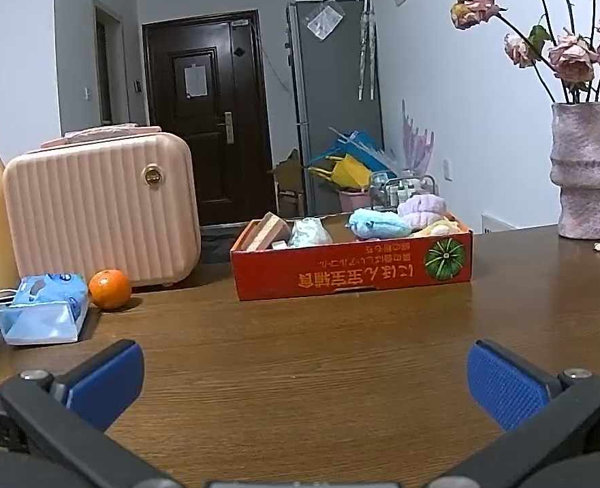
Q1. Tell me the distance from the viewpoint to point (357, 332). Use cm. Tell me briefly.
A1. Estimated at 56.7 cm.

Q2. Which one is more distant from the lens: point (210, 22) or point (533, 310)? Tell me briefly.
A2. Point (210, 22), by depth.

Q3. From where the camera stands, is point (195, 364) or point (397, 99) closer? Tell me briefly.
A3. point (195, 364)

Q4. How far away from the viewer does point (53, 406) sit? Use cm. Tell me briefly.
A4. Roughly 8.1 cm from the viewpoint.

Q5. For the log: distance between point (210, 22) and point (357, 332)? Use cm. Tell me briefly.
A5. Around 488.7 cm, point to point.

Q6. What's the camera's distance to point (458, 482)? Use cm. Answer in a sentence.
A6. That's 6.3 cm.

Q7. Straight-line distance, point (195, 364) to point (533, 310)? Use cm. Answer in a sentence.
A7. That's roughly 39.3 cm.

